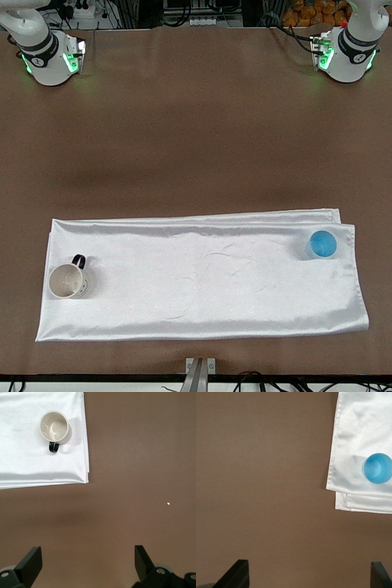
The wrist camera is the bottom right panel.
Compute the depth of the point at (327, 487) in camera coordinates. -> 568 millimetres
How far back from the lens is the point at (227, 536)? -> 647 millimetres
Report the point-to-point distance between the point at (322, 556) and the point at (320, 461). -> 279 millimetres
Tell me the distance between the camera and the point at (285, 429). -> 590 millimetres
